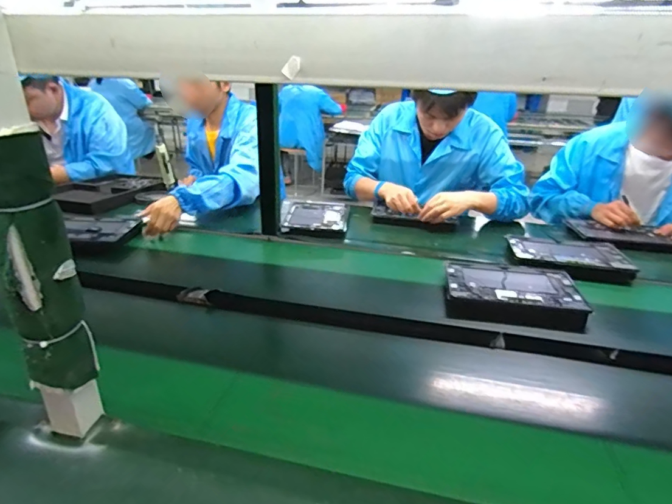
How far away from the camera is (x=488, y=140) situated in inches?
51.14

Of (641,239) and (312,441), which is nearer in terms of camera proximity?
(312,441)

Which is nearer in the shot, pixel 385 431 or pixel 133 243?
pixel 385 431

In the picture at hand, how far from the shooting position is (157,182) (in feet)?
4.935

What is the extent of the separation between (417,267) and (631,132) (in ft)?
2.518

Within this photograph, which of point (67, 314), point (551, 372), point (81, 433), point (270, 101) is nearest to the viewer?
point (67, 314)

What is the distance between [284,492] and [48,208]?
381mm

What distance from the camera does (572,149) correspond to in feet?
4.282

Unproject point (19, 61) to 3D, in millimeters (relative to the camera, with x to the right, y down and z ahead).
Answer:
(-272, -164, 354)

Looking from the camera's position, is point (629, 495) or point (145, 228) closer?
point (629, 495)

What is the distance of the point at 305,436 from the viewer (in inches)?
20.26

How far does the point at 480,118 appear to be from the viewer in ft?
4.353

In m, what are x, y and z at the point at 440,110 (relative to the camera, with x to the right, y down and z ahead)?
(0.284, -0.385, 1.145)

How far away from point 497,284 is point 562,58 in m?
0.638

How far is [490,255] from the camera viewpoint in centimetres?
104.1

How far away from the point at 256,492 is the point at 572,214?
4.018 feet

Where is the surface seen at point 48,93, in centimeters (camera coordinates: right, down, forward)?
(-102.4, -56.6, 147.2)

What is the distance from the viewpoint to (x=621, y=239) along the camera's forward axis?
111.1 centimetres

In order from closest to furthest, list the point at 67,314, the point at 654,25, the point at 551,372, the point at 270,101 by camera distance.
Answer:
the point at 654,25
the point at 67,314
the point at 551,372
the point at 270,101

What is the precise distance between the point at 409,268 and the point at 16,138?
77.5 cm

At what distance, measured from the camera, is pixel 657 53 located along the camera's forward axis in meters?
0.268

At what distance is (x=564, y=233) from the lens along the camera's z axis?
1.228 meters

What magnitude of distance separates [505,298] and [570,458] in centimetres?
34.7
